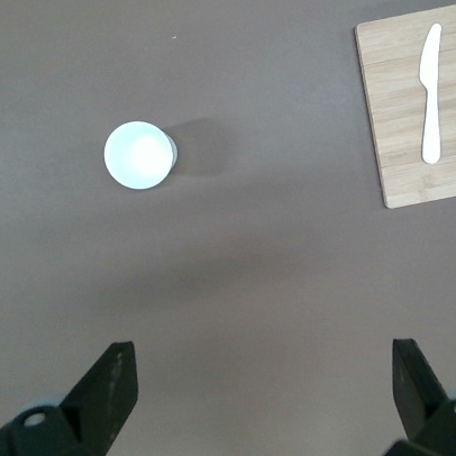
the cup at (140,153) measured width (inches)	3.1
